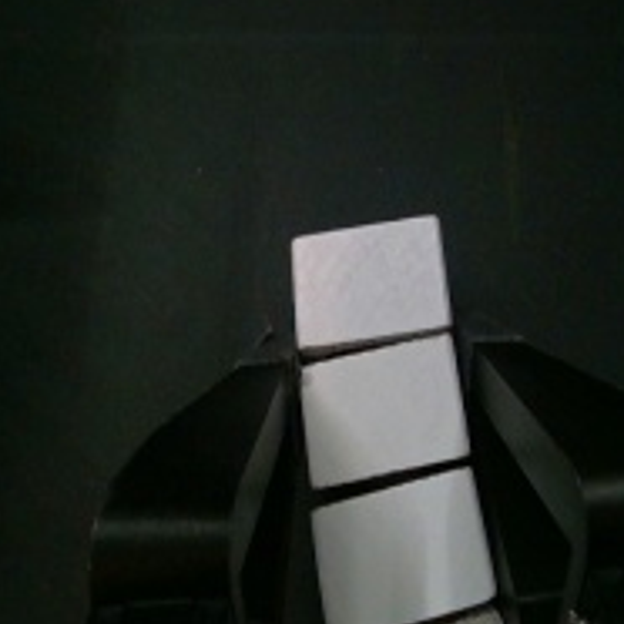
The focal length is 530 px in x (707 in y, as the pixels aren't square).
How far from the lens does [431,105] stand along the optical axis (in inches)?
6.23

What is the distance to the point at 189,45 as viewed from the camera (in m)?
0.18

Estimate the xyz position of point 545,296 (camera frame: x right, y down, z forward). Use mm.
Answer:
(65, -3, 143)

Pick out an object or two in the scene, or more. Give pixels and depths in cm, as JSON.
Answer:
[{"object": "sushi roll", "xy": [387, 417], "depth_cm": 11.5}]

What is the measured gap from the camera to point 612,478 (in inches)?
2.80

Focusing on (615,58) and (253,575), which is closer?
(253,575)

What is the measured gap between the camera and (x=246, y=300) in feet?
0.52

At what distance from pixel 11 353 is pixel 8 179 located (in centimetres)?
4.6

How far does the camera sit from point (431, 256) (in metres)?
0.12

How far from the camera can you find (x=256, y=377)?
0.11 metres

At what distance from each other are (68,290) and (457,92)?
0.426 ft

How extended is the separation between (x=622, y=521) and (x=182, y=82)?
6.23 inches

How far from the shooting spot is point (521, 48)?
156mm

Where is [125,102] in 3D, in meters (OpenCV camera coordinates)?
(-0.063, -0.053, 0.179)

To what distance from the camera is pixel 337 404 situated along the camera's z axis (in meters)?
0.12

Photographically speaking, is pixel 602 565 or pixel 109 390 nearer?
pixel 602 565

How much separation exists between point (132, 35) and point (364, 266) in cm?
11.7

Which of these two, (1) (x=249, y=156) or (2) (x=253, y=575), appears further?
(1) (x=249, y=156)
